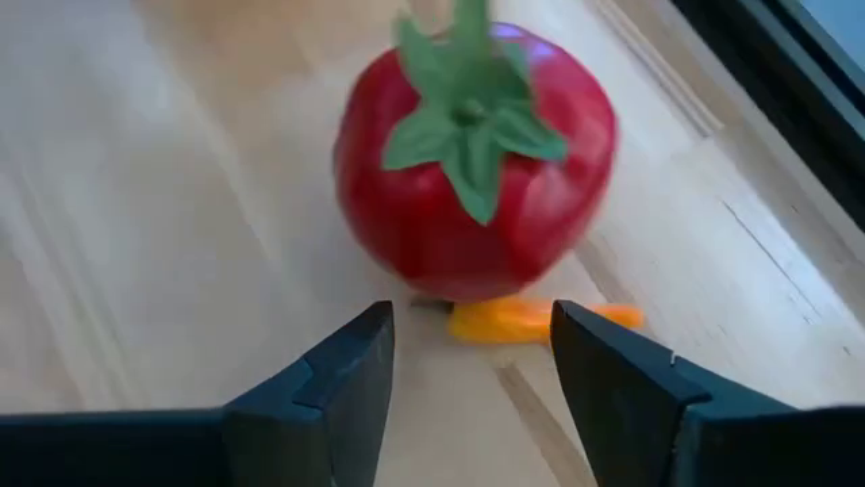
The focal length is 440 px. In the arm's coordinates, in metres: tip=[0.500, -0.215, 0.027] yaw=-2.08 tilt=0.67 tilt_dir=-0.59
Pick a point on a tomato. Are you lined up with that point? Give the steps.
Tomato: at (466, 261)
Where the gripper would land if it went straight down: (472, 330)
Gap right in the image ≈ -0.006 m
Gap up in the image ≈ 0.009 m
Image right, in the arm's axes = (cos(yaw), sin(yaw)) = (cos(-2.08), sin(-2.08)) = (-0.487, -0.873)
Image up, in the arm's axes = (-sin(yaw), cos(yaw)) = (0.873, -0.487)
Move = gap right * image right + gap up * image up = -0.006 * (-0.487, -0.873) + 0.009 * (0.873, -0.487) = (0.011, 0.001) m
Goal = tip + move = (0.500, -0.215) + (0.011, 0.001) = (0.511, -0.214) m
Distance to move = sqrt(0.011^2 + 0.001^2) = 0.011 m
Lined up (within 0.02 m)? 0.011 < 0.02, so yes
